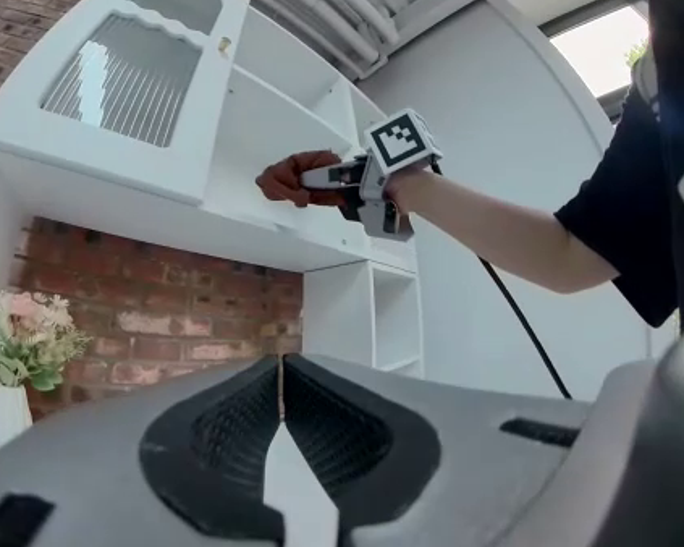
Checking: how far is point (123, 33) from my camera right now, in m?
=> 0.163 meters.
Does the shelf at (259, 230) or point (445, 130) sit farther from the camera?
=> Point (445, 130).
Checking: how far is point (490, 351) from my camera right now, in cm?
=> 95.9 centimeters.
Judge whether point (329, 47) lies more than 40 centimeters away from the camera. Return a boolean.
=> True
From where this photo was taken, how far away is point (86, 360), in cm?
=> 32.4 centimeters.
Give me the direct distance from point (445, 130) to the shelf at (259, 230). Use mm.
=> 1218 millimeters.
